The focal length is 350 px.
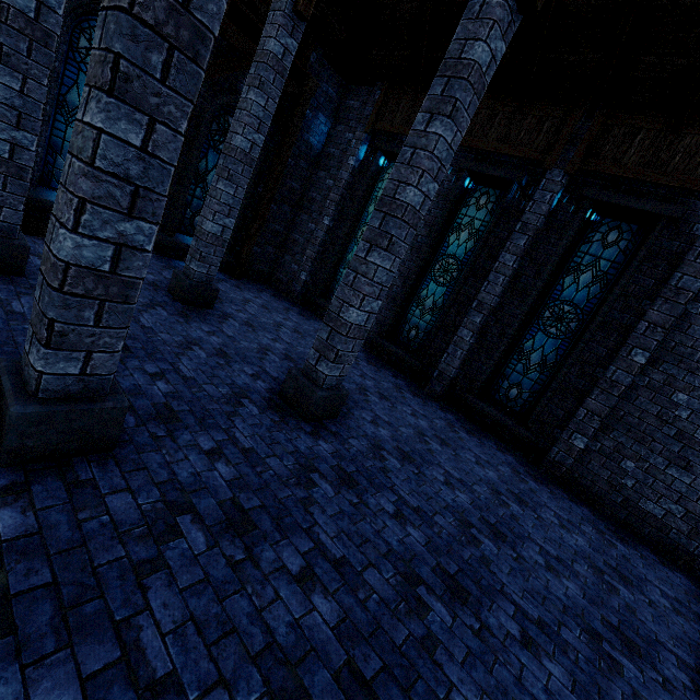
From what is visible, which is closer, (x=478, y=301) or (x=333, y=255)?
(x=478, y=301)

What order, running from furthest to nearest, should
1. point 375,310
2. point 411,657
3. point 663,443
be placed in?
point 663,443
point 375,310
point 411,657

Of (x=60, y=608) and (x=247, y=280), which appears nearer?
(x=60, y=608)

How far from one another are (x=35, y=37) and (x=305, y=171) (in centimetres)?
830

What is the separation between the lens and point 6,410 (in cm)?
239

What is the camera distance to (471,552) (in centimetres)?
390

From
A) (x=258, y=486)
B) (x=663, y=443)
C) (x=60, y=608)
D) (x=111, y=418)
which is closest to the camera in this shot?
(x=60, y=608)

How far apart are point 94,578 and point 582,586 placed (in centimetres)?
507

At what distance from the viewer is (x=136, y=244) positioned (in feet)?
7.90

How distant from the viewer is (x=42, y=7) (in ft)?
13.5

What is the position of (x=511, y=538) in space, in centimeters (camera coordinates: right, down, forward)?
(208, 244, 452)

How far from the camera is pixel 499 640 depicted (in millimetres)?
2980

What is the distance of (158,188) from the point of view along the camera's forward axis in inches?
92.4

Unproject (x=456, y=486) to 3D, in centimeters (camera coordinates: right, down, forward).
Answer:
(157, 201, 517)

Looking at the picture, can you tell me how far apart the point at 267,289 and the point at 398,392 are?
6577 mm

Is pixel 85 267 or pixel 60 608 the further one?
pixel 85 267

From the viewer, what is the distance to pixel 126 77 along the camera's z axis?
78.0 inches

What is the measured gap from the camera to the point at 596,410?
6848 millimetres

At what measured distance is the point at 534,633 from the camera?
3221mm

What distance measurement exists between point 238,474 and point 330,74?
40.1 ft

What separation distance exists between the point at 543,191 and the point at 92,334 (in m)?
8.64

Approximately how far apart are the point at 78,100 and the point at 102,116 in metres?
8.24

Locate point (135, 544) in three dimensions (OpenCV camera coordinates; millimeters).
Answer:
(-1461, 1320, 2379)
